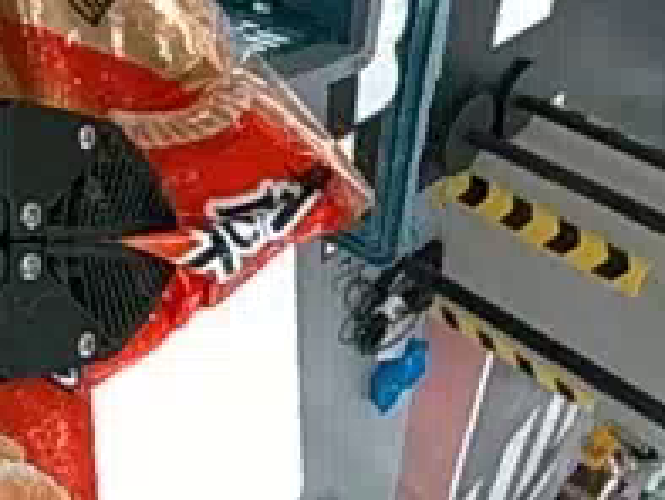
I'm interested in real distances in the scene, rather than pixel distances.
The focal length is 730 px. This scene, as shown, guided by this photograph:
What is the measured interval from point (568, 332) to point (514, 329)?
38.58 inches

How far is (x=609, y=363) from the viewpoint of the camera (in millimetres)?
2557

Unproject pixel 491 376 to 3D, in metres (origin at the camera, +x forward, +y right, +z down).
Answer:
(4.732, 1.047, 0.830)

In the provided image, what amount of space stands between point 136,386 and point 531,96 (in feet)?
8.05

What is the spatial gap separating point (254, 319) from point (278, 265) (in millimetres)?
59

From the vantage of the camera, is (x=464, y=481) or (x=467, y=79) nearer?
(x=467, y=79)

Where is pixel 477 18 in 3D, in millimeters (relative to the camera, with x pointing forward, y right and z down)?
(2299, 468, -742)

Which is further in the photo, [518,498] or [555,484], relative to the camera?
[555,484]

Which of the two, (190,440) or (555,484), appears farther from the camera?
(555,484)

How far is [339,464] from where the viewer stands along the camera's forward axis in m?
3.28

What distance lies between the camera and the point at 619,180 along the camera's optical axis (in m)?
2.82

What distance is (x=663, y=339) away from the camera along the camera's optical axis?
7.759 feet

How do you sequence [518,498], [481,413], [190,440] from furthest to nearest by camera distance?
[518,498]
[481,413]
[190,440]

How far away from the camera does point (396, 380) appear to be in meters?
3.04

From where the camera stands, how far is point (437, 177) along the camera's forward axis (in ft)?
8.57

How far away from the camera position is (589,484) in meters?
10.47

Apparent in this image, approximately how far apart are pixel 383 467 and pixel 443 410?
25.65 inches

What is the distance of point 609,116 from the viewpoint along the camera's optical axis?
13.018ft

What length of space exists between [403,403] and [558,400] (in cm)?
440.4

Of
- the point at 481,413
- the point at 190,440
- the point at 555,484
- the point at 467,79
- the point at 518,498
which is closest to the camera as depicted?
the point at 190,440

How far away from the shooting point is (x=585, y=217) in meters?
2.53

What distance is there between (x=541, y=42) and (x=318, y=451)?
6.124 feet

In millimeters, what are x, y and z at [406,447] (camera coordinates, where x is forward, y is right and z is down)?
(4124, 429, 1115)
